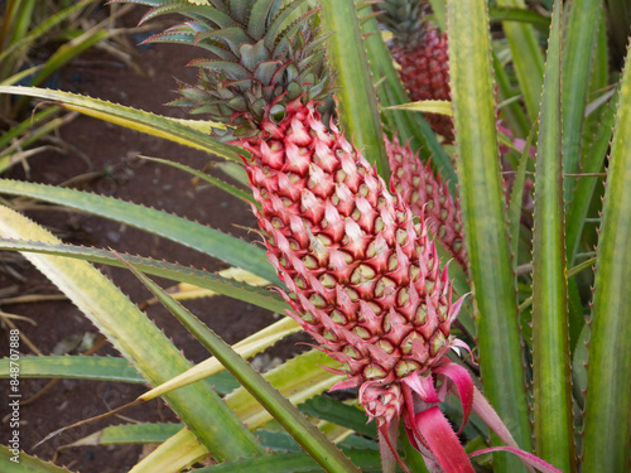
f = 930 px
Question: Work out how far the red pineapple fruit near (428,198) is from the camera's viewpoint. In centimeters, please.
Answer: approx. 69.8 cm

